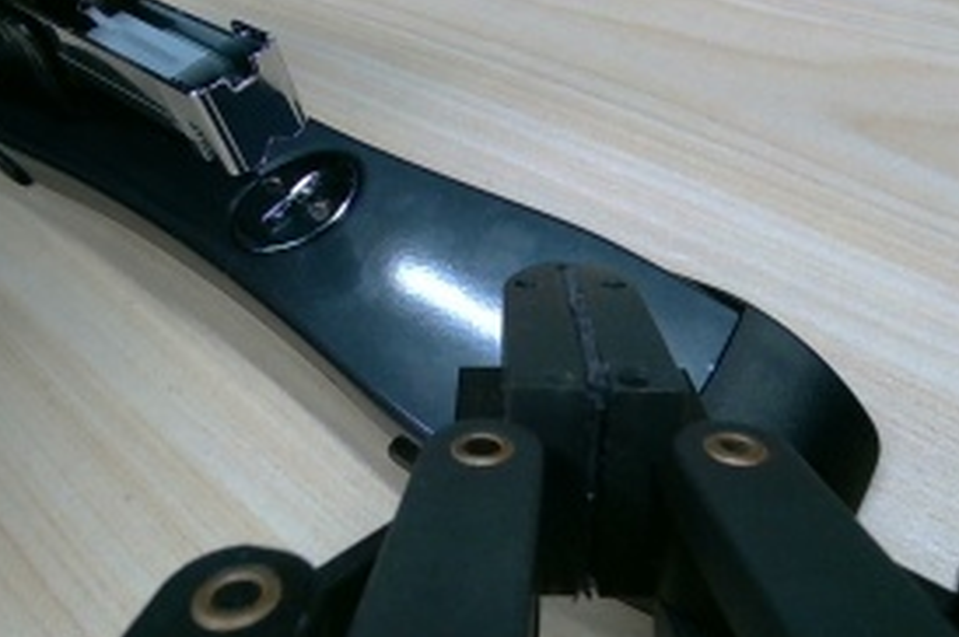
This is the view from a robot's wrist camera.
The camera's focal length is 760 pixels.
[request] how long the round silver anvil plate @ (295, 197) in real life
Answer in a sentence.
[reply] That's around 26 millimeters.
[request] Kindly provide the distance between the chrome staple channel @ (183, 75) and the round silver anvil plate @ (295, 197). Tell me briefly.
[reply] roughly 29 millimeters
